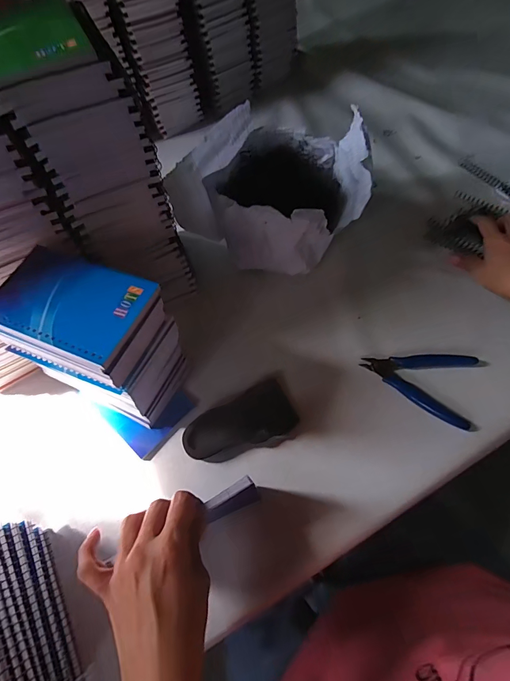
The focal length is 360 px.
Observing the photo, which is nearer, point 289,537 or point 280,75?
point 289,537

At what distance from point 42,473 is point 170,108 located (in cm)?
63.2

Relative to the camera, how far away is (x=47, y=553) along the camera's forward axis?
1.139 ft

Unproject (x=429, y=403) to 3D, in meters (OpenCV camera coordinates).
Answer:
(0.188, 0.068, 0.390)

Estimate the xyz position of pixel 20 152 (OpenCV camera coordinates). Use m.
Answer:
(-0.178, -0.142, 0.274)

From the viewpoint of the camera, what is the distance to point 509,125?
568 mm

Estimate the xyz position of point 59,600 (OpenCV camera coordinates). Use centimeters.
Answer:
(-17.8, 23.6, 32.9)

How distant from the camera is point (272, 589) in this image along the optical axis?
1.006 feet

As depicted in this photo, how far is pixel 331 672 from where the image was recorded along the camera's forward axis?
352mm

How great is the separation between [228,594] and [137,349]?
0.710 feet

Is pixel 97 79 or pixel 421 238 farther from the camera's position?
pixel 421 238

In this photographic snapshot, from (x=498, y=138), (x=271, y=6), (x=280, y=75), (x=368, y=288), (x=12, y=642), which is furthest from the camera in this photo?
(x=280, y=75)

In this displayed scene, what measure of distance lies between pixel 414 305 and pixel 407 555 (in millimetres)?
309

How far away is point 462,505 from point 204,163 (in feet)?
2.935

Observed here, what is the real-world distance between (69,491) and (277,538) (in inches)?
13.70

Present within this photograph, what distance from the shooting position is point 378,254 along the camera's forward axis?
485 mm

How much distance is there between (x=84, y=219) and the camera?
0.345 meters

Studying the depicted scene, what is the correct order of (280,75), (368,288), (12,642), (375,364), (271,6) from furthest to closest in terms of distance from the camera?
(280,75) → (271,6) → (368,288) → (375,364) → (12,642)

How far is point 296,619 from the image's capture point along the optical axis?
422mm

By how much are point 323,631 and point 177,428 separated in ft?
0.883

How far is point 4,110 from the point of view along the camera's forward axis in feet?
0.834

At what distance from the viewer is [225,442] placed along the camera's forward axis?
38.2 centimetres

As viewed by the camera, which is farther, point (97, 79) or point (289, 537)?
point (289, 537)
